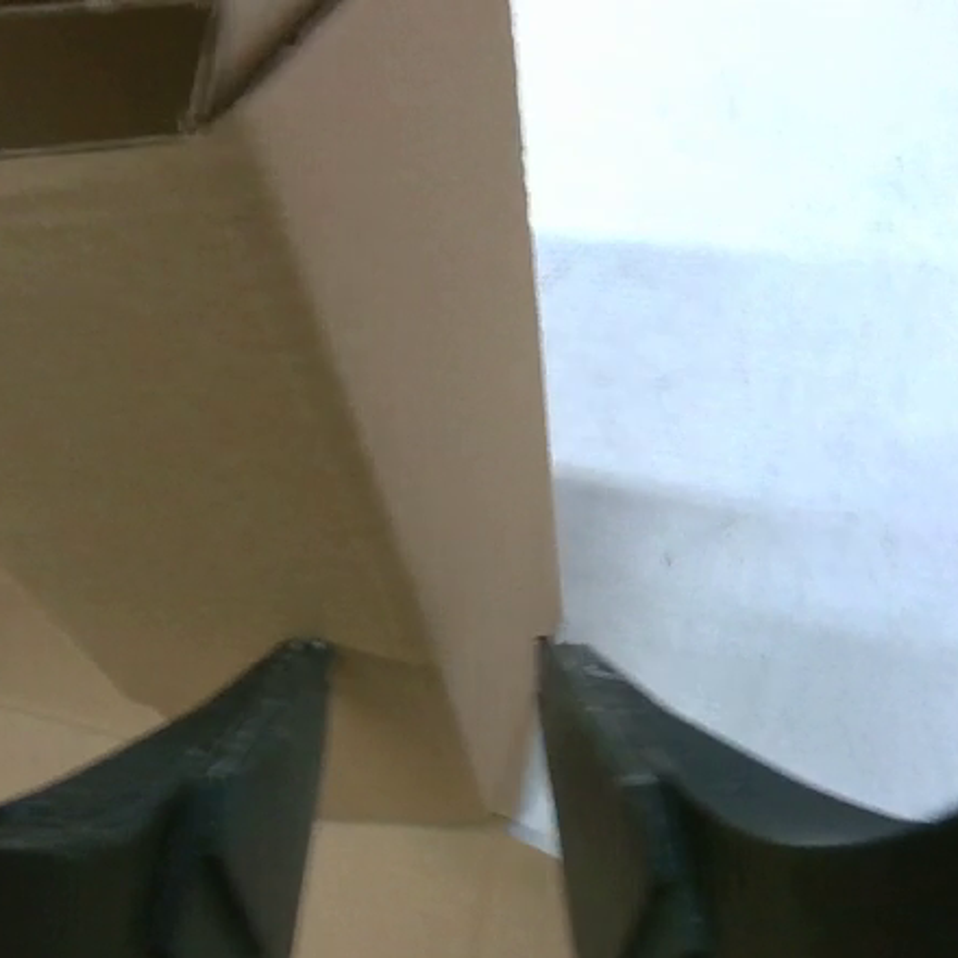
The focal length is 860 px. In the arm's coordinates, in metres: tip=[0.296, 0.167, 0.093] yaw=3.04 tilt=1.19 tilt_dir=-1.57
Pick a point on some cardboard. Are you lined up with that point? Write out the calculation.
Cardboard: pixel (212, 369)
Where the gripper would land, going straight down: (420, 627)
Gap right in the image ≈ -0.007 m
Gap up in the image ≈ 0.018 m
Image right, in the arm's axes = (cos(yaw), sin(yaw)) = (cos(3.04), sin(3.04)) = (-0.995, 0.101)
Image up, in the arm's axes = (-sin(yaw), cos(yaw)) = (-0.101, -0.995)
Move = gap right × image right + gap up × image up = -0.007 × (-0.995, 0.101) + 0.018 × (-0.101, -0.995) = (0.005, -0.019) m
New position = tip + move = (0.296, 0.167) + (0.005, -0.019) = (0.301, 0.148) m
Length of the move = √(0.005² + (-0.019)²) = 0.01965 m
Lined up (within 0.02 m)? 0.01965 < 0.02, so yes
